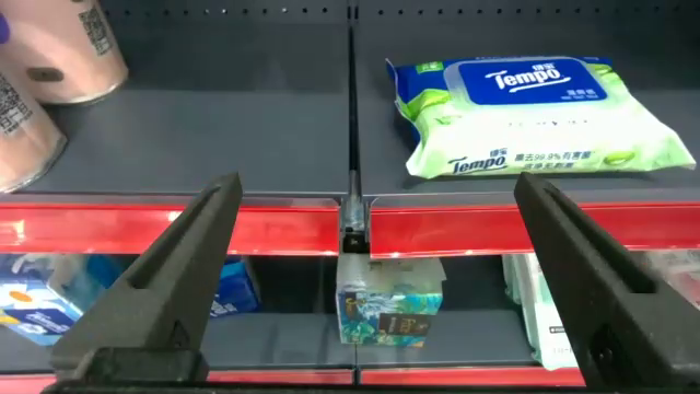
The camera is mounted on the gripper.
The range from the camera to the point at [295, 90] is 36 cm.
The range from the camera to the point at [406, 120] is 33 cm.
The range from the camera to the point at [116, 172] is 27 cm.
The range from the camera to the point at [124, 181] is 27 cm.
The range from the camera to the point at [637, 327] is 7 cm.
